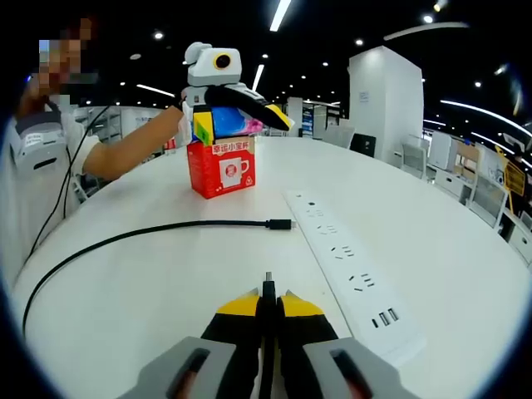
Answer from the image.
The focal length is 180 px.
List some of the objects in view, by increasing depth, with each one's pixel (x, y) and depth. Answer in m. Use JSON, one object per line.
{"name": "white power strip", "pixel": [369, 306], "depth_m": 0.109}
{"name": "red cardboard box", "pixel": [228, 165], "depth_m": 0.295}
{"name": "white pillar", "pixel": [294, 104], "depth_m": 5.364}

